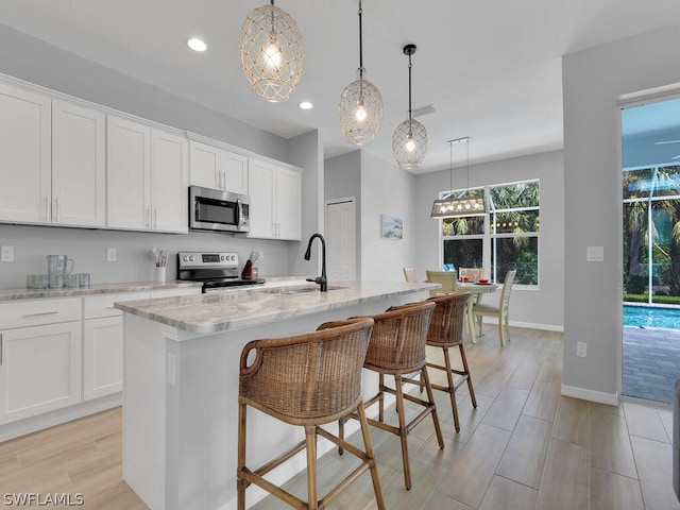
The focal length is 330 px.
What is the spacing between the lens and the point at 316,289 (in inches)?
94.0

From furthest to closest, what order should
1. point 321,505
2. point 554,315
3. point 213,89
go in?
point 554,315 → point 213,89 → point 321,505

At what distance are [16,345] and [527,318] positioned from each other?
627 centimetres

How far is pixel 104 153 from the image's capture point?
279 centimetres

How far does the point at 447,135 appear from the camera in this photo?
4773 millimetres

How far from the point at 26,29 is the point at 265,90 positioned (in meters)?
2.32

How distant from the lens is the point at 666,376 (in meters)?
2.64

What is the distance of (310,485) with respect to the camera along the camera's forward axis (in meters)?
1.12

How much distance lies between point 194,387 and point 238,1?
96.6 inches

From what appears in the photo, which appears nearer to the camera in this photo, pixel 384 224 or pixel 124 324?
pixel 124 324

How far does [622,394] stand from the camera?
2709 mm

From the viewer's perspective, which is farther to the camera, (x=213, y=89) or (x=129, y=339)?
(x=213, y=89)

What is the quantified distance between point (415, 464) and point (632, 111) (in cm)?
319

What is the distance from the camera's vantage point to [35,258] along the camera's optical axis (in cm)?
263

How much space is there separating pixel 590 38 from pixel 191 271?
4.21m

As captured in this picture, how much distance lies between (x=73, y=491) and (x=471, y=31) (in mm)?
3883

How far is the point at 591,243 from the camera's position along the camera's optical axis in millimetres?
2746

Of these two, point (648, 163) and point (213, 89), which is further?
point (213, 89)

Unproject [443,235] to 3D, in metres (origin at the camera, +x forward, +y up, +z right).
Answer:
(6.59, 0.39, 2.06)

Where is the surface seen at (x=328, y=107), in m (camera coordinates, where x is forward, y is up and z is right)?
(3.89, 1.73, -0.13)

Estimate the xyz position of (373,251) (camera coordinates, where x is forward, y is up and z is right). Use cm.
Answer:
(564, 6, 57)

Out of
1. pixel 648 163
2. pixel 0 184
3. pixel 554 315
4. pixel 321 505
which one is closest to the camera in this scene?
pixel 321 505

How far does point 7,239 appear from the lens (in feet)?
8.23
